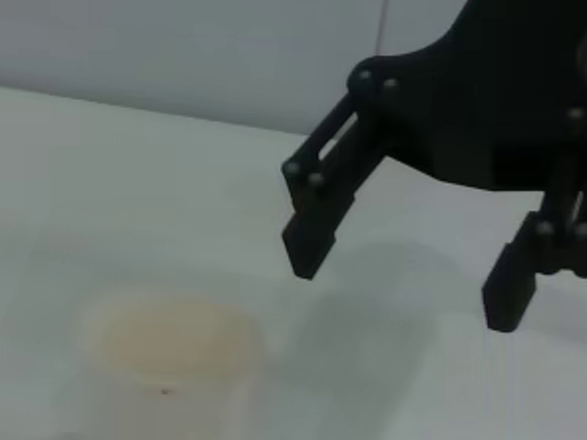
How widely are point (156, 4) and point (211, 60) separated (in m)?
0.056

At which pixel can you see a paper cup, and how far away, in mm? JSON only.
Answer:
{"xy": [162, 417], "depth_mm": 421}

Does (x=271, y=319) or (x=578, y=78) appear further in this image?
(x=271, y=319)

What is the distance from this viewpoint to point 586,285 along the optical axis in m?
0.736

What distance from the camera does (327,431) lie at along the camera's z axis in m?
0.550

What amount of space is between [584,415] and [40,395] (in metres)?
0.261

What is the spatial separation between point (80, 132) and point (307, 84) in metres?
0.166

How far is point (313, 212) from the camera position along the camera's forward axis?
398mm

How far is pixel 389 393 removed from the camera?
0.588 m

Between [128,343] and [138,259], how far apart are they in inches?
8.52

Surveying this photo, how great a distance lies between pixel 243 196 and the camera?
78.4cm

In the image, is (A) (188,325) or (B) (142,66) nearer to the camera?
(A) (188,325)

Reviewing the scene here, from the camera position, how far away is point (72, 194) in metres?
0.748

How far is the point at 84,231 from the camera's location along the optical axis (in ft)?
2.304

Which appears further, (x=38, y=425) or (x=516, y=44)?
(x=38, y=425)

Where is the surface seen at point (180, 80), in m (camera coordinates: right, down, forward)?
(-0.083, -0.102, 0.890)

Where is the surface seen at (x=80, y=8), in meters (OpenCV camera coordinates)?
(-0.153, -0.152, 0.874)

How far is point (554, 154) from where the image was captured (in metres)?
0.384
